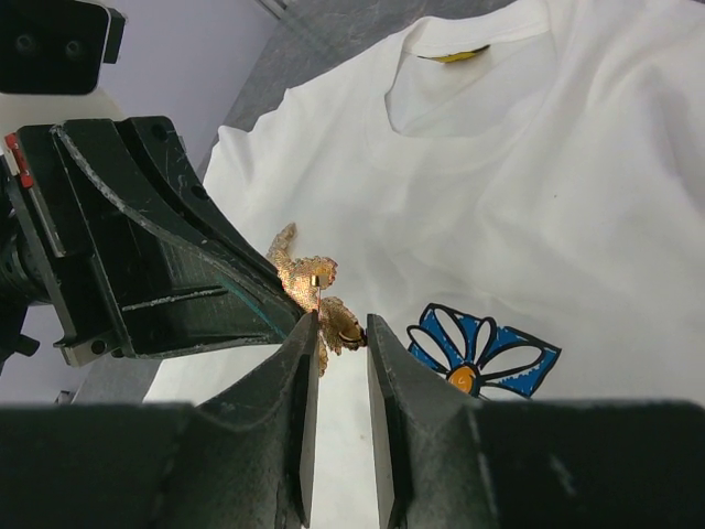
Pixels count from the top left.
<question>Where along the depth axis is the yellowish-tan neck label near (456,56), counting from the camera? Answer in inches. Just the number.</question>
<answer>11.8</answer>
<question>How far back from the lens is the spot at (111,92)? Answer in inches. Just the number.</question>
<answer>23.8</answer>
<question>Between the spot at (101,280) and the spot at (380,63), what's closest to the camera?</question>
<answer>spot at (101,280)</answer>
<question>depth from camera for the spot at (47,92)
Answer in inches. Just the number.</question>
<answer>7.0</answer>
